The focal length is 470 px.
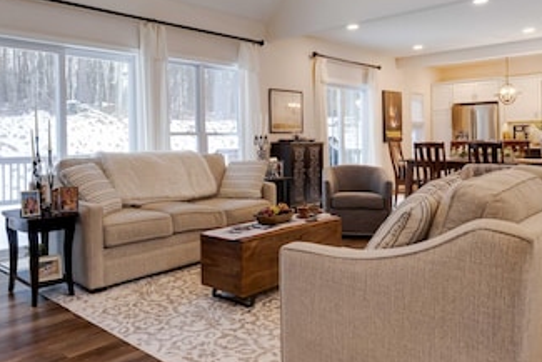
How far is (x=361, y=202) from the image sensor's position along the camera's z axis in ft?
17.0

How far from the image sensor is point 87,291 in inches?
133

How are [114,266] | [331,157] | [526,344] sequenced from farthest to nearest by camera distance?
[331,157]
[114,266]
[526,344]

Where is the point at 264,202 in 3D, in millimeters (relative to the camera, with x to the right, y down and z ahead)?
(-90, 198, 4618)

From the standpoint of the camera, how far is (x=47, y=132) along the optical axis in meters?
4.25

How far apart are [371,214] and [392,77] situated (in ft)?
16.8

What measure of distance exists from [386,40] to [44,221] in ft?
20.7

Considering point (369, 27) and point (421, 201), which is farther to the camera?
point (369, 27)

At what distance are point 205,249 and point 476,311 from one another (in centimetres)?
195

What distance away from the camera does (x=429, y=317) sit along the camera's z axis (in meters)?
1.60

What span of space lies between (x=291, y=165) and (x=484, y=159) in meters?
2.30

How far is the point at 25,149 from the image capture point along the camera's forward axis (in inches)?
170

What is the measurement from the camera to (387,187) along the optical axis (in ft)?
17.3

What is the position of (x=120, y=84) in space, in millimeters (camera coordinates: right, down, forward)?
(-1710, -1098, 5093)

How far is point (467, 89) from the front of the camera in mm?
10496

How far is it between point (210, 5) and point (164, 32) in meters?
0.96

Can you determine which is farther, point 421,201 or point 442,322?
point 421,201

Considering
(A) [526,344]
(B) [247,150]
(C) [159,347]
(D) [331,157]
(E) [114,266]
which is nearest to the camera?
(A) [526,344]

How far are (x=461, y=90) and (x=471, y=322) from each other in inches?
392

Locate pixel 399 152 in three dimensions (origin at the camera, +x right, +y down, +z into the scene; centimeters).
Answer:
(225, -54, 889)

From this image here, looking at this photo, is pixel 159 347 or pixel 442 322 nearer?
pixel 442 322

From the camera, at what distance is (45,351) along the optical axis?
7.99ft

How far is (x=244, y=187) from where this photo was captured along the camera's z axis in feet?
15.6
